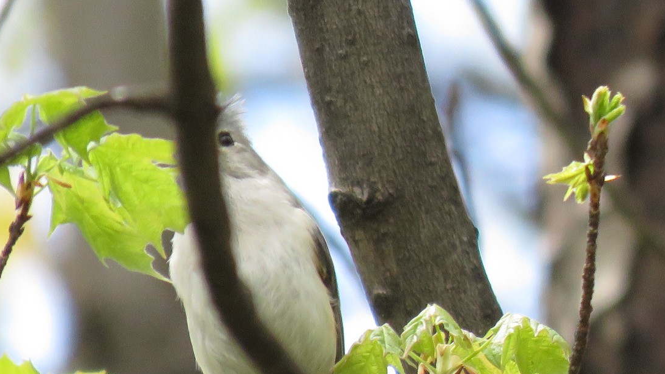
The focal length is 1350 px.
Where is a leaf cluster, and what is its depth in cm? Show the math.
Position in the image: (457, 357)
Edges: (336, 363), (566, 357)
Apparent span = sqrt((566 - 336)**2 + (363 - 357)**2) = 230 px
Real span ~ 7.2 cm
Depth = focal length * real span / apparent span = 1350 * 7.2 / 230 = 42.3 cm
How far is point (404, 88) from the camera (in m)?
0.489
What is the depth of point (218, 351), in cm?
63.3
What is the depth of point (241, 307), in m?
0.299
